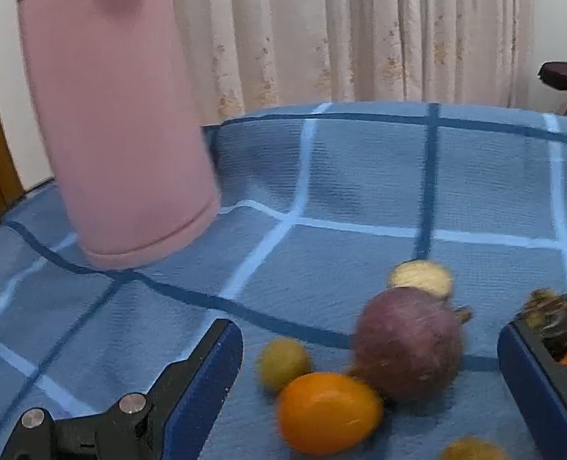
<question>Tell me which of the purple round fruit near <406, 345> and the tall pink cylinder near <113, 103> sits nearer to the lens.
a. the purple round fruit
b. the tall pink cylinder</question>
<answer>a. the purple round fruit</answer>
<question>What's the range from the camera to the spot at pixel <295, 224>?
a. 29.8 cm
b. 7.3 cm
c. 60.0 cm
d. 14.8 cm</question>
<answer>a. 29.8 cm</answer>
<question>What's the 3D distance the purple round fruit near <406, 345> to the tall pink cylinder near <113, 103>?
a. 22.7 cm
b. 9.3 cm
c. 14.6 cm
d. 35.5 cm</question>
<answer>a. 22.7 cm</answer>
